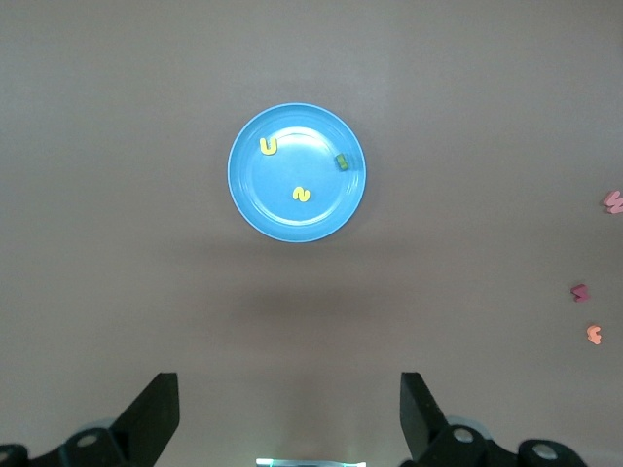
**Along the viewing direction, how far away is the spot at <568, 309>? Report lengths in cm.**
60.7 centimeters

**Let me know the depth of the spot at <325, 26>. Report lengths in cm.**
52.3 centimeters

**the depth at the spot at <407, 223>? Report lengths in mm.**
579 millimeters

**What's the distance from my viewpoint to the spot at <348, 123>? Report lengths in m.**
0.549 meters

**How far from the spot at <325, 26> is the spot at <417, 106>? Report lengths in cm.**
17.0 centimeters

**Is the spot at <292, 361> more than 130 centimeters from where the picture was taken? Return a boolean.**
false

